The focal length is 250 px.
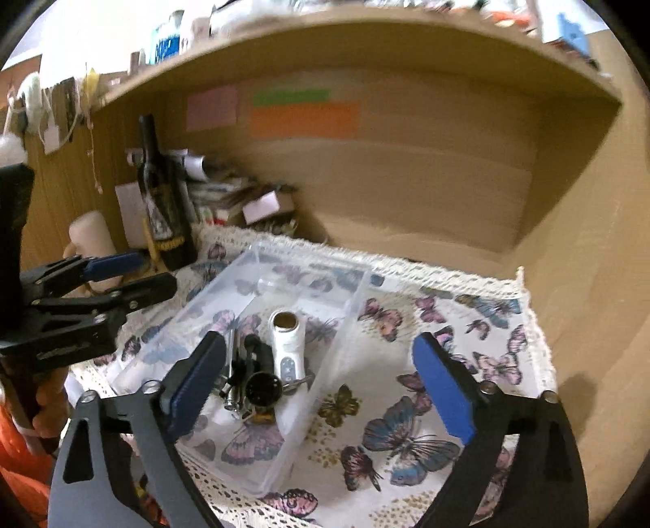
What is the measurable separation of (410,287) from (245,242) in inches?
11.09

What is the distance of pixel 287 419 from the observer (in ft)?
0.630

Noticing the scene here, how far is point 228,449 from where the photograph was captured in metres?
0.175

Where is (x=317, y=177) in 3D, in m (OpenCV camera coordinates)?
(-0.001, -0.166, 0.434)

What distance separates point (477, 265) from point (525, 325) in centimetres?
16.8

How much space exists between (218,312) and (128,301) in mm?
220

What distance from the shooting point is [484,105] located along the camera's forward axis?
259 millimetres

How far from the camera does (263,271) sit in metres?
0.394

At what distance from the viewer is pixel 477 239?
0.383 meters

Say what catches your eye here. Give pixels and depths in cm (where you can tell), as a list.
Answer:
- shelf board (365, 36)
- clear plastic box (349, 320)
- butterfly-print cloth (410, 410): 20.8 cm
- dark wine bottle (162, 202): 34.8 cm

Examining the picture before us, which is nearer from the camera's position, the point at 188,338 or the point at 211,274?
the point at 188,338

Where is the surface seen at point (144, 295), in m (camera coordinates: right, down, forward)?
(-0.101, 0.015, 0.120)

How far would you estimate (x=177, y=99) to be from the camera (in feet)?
1.349

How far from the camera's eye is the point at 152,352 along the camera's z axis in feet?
0.842

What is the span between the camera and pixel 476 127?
11.26 inches

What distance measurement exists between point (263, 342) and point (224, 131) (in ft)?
1.369

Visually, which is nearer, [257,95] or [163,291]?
[163,291]

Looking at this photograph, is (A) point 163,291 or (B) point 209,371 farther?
(A) point 163,291
